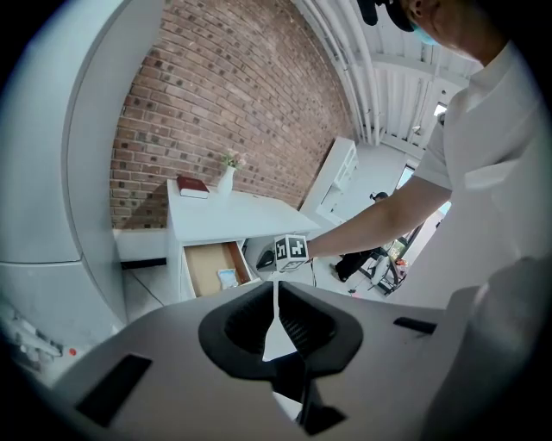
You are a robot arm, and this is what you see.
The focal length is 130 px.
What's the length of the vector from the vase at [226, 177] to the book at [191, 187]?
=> It's about 29.8 centimeters.
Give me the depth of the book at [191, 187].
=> 70.2 centimeters or so.
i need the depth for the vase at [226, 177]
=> About 93.5 centimeters.
